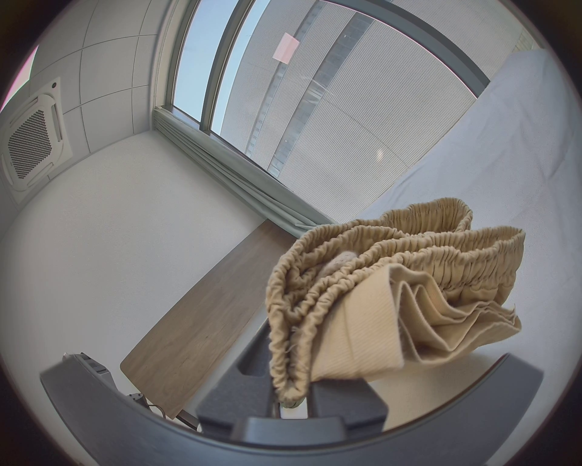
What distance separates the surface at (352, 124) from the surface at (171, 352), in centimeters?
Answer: 163.2
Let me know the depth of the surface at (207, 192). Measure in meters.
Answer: 1.271
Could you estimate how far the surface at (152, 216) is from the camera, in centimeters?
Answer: 94.4
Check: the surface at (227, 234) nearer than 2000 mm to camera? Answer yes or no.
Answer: yes
